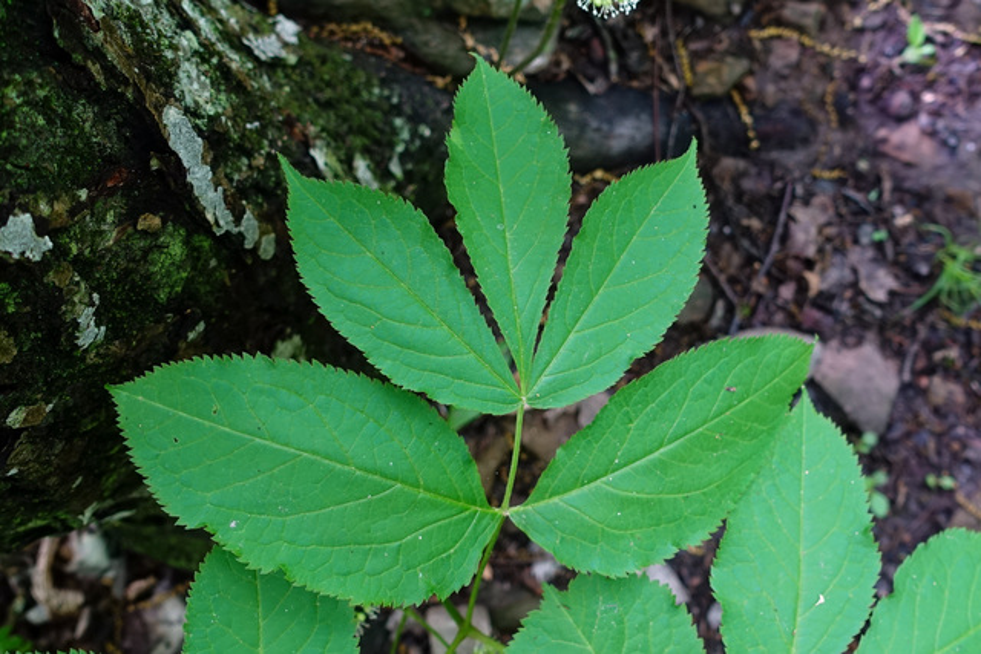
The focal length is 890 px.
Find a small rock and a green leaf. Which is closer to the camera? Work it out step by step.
Small rock: pixel (860, 383), depth ≈ 45.1 cm
Green leaf: pixel (311, 474), depth ≈ 22.9 cm
Depths: 22.9 < 45.1
Closer: green leaf
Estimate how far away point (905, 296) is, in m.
0.470
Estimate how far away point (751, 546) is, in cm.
24.6
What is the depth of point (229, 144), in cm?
26.3
